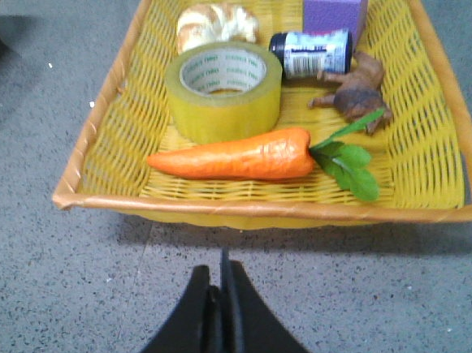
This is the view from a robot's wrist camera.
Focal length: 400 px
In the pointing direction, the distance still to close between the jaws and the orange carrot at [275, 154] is 8 inches.
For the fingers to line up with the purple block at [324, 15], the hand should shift 4 inches to the right.
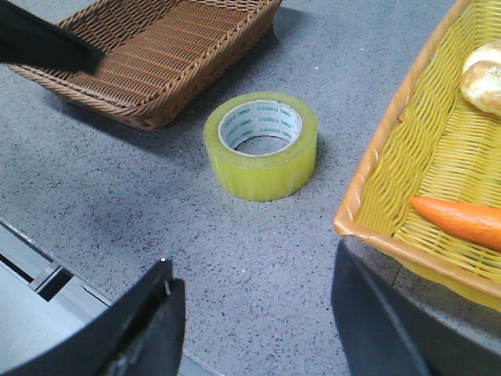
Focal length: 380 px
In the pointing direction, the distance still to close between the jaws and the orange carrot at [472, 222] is 7 inches.
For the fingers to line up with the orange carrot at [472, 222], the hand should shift 7 inches to the right.
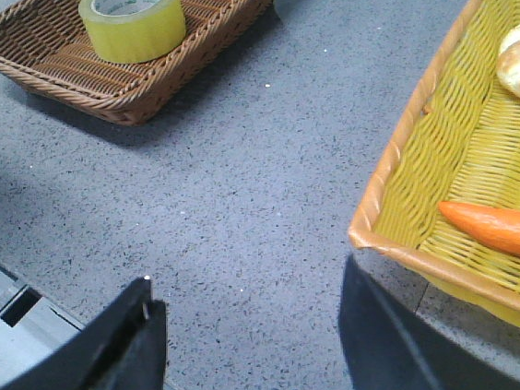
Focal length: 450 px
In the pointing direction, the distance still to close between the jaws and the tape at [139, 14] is 16 inches.
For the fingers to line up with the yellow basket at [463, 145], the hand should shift 7 inches to the right.
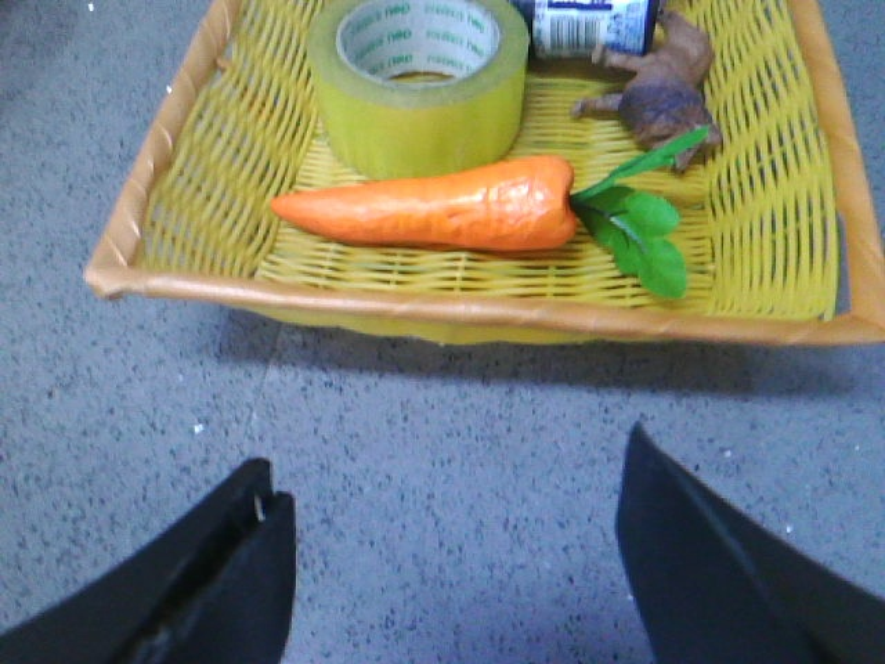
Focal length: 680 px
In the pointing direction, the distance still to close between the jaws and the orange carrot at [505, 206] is 8 inches.
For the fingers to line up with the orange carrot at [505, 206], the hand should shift 1 inch to the right.
